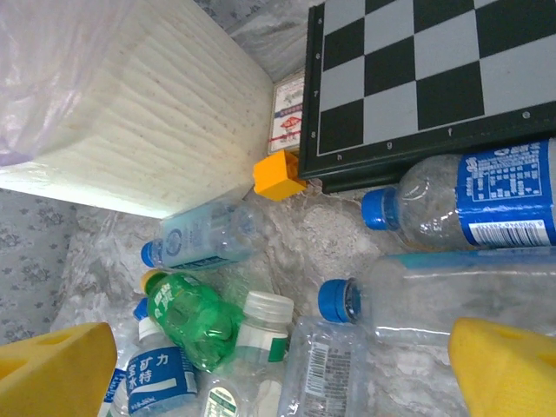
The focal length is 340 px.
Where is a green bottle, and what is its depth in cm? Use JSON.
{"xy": [201, 323], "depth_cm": 29.3}
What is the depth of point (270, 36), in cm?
42.8
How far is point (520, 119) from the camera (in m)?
0.190
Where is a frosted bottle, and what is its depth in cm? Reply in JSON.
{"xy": [408, 299], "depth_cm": 19.0}
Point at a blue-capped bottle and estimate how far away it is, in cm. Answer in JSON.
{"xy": [161, 384], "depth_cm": 30.8}
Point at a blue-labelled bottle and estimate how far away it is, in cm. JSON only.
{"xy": [489, 199], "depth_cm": 17.4}
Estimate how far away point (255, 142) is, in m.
0.347
